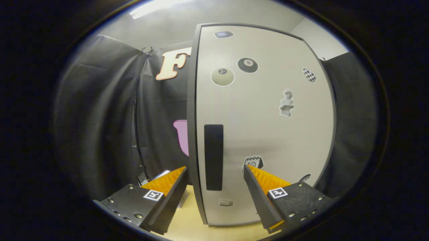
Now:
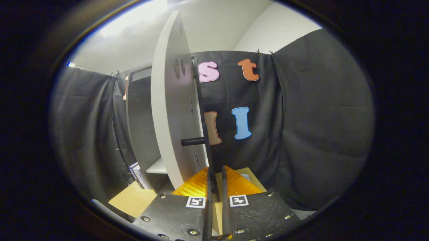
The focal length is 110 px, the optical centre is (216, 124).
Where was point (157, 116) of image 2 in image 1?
moved
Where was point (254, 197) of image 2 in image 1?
on the gripper
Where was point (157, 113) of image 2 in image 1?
moved
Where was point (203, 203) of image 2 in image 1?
on the gripper
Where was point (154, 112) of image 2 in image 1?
moved
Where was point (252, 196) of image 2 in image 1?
on the gripper
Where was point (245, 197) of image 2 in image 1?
on the gripper
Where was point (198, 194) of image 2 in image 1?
on the gripper
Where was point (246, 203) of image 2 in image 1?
on the gripper
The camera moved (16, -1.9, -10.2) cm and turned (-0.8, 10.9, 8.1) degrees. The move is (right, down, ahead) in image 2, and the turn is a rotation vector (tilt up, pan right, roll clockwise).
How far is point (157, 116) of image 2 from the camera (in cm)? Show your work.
Match in image 1: it moved, so can't triangulate
Depth by eye ≈ 9.0 cm
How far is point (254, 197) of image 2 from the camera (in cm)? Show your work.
Match in image 1: it moves with the camera, so can't triangulate
Depth by eye ≈ 6.2 cm
